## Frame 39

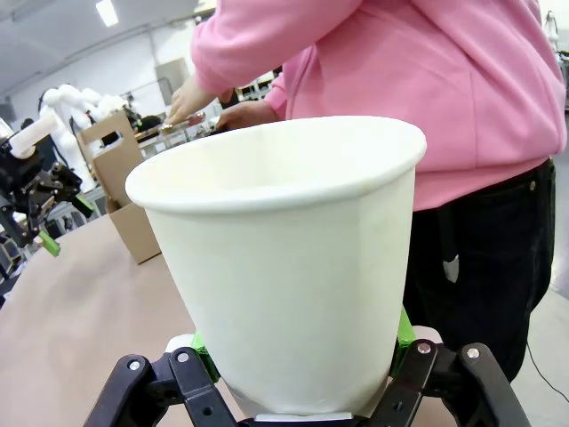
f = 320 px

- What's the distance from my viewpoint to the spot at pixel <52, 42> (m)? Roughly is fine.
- 3.27 meters
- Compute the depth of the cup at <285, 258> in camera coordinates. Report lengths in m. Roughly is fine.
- 0.06 meters
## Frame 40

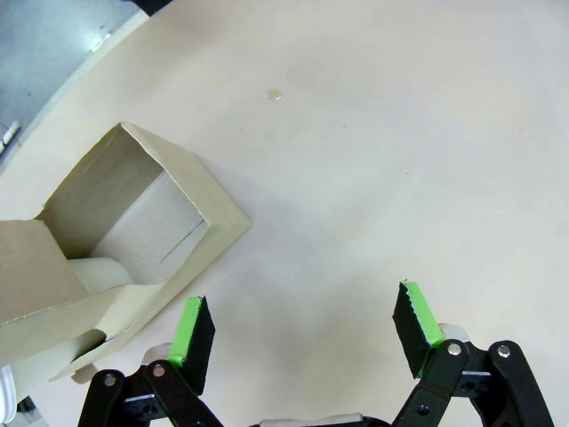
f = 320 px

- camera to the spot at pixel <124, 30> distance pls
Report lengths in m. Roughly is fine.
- 1.31 meters
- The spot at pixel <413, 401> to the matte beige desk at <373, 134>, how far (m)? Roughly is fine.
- 0.20 meters
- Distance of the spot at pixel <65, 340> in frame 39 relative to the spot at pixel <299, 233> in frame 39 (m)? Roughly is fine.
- 0.43 meters
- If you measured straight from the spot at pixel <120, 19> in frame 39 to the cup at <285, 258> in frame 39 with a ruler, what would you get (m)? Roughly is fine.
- 5.41 meters
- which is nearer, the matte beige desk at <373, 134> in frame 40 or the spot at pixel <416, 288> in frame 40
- the spot at pixel <416, 288> in frame 40
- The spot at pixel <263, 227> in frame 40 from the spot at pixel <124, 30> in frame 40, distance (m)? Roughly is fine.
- 1.65 meters
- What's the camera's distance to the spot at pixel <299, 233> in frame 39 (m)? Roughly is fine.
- 0.06 meters
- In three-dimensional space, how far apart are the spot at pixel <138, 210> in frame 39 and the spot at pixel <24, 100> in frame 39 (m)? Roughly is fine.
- 6.32 meters
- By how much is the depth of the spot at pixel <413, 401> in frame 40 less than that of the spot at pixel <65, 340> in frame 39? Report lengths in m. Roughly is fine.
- 0.27 meters
